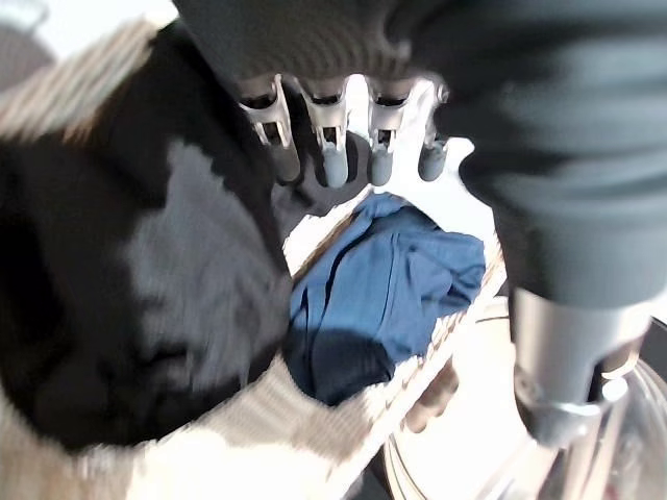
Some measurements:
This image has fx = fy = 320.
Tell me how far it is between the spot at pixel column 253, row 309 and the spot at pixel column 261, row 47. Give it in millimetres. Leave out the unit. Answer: 157
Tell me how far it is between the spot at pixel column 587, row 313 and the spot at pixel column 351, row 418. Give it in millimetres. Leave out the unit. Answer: 299
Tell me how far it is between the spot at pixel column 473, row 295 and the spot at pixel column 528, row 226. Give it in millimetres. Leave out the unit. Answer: 298
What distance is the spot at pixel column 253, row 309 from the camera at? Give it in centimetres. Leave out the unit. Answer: 20.7
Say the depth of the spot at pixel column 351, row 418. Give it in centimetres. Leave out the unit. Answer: 32.6
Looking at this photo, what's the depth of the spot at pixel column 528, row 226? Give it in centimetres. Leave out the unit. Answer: 6.0
